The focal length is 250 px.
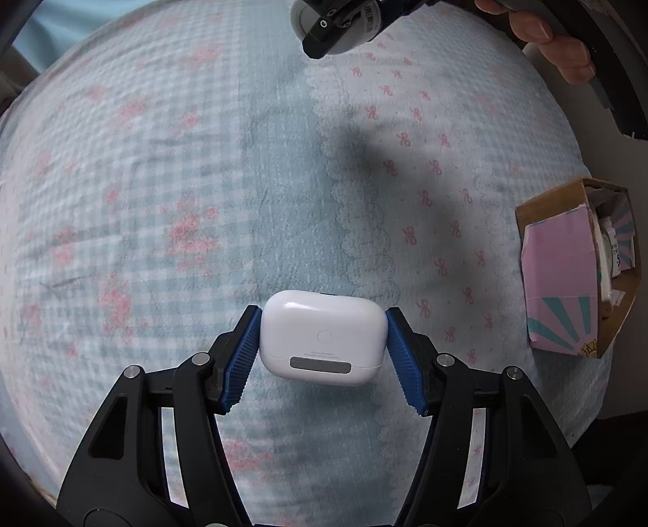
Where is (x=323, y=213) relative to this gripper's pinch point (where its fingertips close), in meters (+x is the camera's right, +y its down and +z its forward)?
(0.000, -0.061, 0.060)

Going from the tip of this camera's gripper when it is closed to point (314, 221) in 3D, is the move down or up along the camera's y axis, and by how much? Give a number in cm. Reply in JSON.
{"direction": "up", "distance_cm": 5.5}

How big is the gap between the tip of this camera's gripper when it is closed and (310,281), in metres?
0.05

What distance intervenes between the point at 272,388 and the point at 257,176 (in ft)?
0.54

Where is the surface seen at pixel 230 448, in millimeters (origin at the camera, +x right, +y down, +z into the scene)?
(-77, 163, 144)

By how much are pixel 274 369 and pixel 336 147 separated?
175 mm

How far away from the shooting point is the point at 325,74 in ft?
0.70

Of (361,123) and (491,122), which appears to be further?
(491,122)

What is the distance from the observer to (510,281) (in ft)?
0.67

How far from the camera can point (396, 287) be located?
0.618ft

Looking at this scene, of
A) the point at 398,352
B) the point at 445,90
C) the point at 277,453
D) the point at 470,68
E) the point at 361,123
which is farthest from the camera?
the point at 470,68

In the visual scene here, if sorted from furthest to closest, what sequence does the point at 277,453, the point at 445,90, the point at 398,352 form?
the point at 445,90 → the point at 277,453 → the point at 398,352

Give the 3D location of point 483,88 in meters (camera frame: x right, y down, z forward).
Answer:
(0.229, -0.230, 0.248)

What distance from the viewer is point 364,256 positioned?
0.19 meters

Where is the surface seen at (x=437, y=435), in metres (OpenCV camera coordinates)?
(0.027, 0.044, 0.042)

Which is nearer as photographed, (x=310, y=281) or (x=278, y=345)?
(x=278, y=345)

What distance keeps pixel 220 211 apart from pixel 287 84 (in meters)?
0.14

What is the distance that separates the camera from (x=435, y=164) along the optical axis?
0.21 m

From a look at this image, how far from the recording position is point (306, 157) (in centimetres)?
19.6

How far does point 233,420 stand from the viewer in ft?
0.50

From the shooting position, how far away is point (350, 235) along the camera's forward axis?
191 mm

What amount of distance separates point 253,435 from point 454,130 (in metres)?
0.34

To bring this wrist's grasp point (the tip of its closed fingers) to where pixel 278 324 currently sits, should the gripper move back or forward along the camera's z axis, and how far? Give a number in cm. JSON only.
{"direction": "back", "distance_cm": 3.0}

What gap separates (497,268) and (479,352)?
84 millimetres

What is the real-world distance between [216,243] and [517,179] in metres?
0.33

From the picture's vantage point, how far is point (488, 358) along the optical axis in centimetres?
18.8

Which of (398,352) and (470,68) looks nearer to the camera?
(398,352)
